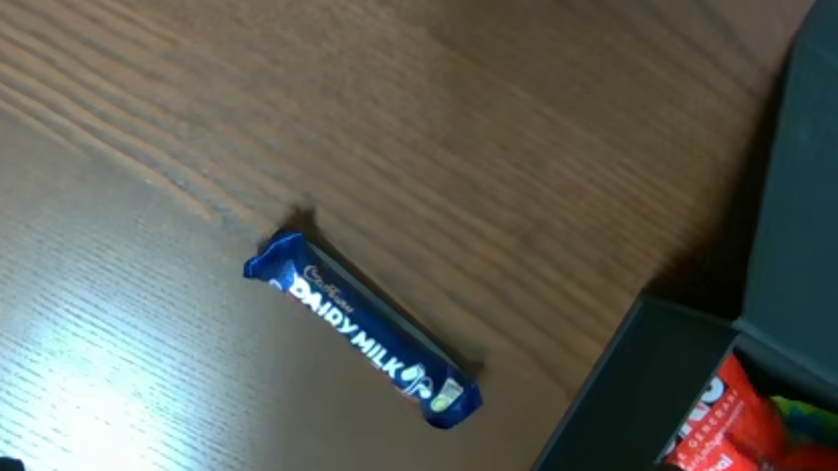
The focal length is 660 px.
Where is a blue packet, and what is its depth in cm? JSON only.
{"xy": [293, 264], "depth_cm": 33.2}
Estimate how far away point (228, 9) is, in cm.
33.9
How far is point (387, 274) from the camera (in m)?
0.363
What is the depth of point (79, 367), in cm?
36.0
